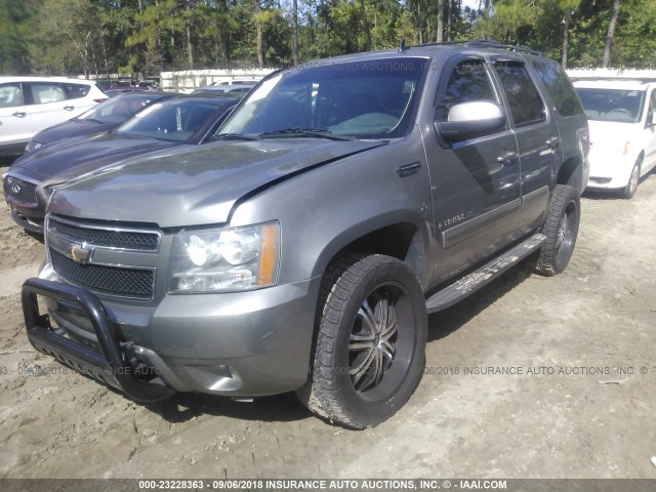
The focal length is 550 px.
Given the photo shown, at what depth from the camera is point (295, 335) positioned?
2.37 metres

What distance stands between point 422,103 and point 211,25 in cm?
4013

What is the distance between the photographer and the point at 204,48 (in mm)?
51875

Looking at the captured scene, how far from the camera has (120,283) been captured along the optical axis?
2.46m

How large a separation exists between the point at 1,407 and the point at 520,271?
4410mm

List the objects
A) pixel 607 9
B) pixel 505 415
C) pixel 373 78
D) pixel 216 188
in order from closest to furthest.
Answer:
pixel 216 188, pixel 505 415, pixel 373 78, pixel 607 9

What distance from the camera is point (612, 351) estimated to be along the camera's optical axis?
12.4 ft

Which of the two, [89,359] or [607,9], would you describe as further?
[607,9]

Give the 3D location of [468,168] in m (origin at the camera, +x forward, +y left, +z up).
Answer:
(3.45, -0.88, 0.48)

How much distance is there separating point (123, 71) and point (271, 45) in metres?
13.8

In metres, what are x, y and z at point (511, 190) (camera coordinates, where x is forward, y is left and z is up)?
(3.97, -1.32, 0.40)

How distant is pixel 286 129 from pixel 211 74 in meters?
28.2

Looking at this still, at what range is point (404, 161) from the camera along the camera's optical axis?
9.73ft

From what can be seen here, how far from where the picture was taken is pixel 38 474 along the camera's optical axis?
255 cm

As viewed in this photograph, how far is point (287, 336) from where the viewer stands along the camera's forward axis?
2338mm

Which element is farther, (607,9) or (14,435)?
(607,9)

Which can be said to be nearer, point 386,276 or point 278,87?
point 386,276

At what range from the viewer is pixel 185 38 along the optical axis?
49.9 metres

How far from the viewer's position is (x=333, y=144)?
3.01m

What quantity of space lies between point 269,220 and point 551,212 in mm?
3424

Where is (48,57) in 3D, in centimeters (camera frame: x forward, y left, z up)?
(5003, 2524, 1700)

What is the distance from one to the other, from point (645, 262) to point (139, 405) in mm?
5080

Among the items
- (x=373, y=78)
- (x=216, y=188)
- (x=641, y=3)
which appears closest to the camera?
(x=216, y=188)
